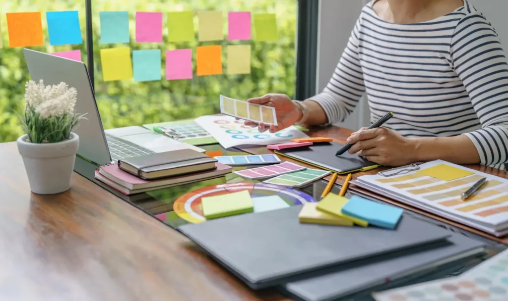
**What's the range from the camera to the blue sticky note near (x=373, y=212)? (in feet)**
3.5 feet.

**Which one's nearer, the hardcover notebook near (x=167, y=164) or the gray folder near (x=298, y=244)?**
The gray folder.

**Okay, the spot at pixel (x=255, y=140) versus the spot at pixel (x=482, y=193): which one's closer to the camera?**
The spot at pixel (x=482, y=193).

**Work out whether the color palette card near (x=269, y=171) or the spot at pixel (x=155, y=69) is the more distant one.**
The spot at pixel (x=155, y=69).

